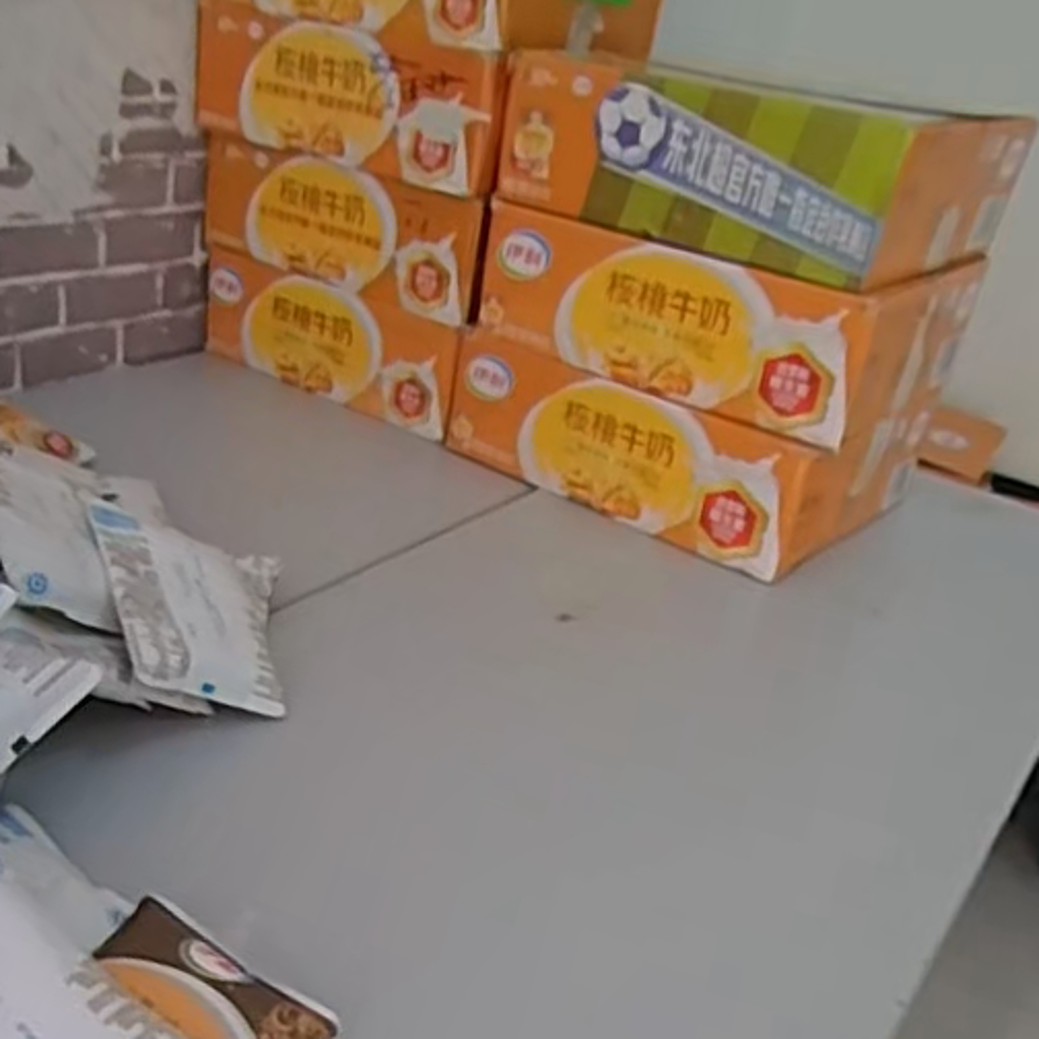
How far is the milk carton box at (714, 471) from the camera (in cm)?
96.7
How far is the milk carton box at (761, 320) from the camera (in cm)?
92.2
